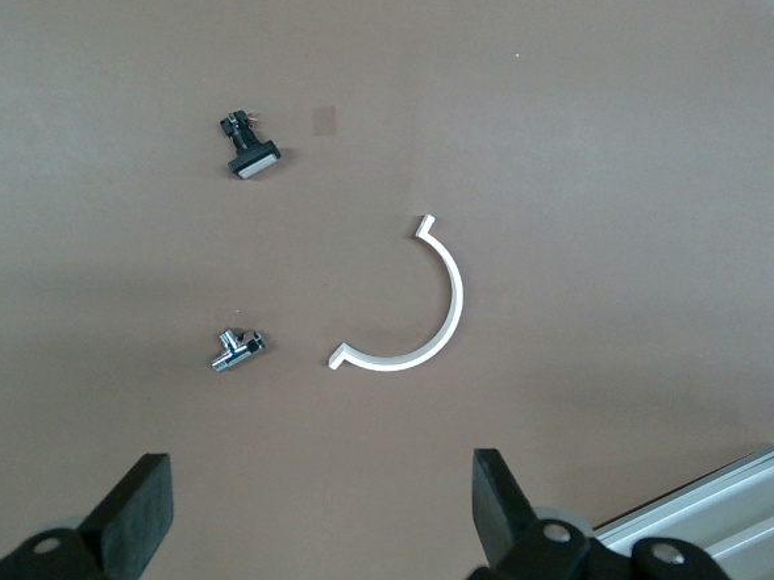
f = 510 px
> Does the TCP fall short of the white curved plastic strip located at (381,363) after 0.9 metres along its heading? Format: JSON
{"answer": false}
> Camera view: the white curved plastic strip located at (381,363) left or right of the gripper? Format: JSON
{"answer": "right"}
